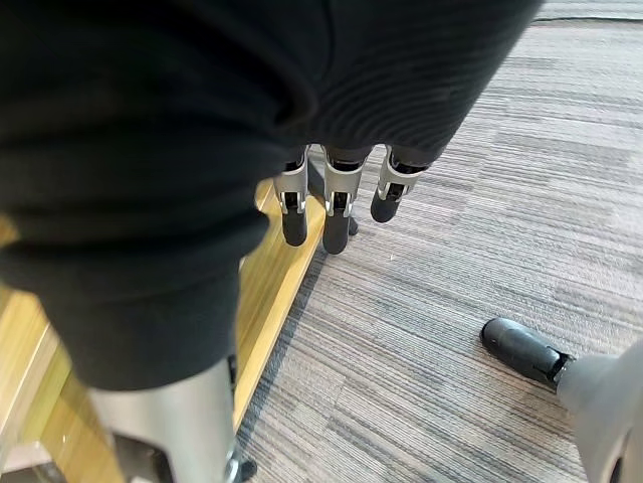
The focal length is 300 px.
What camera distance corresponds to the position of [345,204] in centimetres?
15.1

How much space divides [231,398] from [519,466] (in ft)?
1.911

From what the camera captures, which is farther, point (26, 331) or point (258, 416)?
point (258, 416)

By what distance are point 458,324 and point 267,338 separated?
34.2cm

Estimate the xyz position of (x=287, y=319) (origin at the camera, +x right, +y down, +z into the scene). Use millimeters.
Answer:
(-56, 145, 670)

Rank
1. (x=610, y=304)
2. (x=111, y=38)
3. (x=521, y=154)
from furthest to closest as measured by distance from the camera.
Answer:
(x=521, y=154), (x=610, y=304), (x=111, y=38)

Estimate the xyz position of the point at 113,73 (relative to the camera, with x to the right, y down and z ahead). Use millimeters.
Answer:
(-23, -21, 35)

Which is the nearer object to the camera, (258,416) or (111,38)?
(111,38)

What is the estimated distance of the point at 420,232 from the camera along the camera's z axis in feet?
1.959

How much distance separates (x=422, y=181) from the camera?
62.1cm

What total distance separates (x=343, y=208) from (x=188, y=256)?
113mm

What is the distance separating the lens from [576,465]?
0.426 m

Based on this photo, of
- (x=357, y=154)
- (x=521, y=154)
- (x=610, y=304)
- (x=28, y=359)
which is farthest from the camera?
(x=521, y=154)

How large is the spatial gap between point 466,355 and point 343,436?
267 millimetres

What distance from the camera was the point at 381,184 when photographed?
5.66 inches

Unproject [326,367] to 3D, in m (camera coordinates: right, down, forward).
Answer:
(0.025, 0.228, 0.608)

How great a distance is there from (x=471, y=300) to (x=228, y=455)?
0.556 metres

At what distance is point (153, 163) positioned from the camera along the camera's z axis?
0.042m

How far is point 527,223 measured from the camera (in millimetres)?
528

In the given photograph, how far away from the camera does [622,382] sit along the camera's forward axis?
0.919ft

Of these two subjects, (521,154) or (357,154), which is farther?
(521,154)

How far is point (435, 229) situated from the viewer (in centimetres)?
58.7

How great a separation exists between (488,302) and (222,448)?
0.562 metres
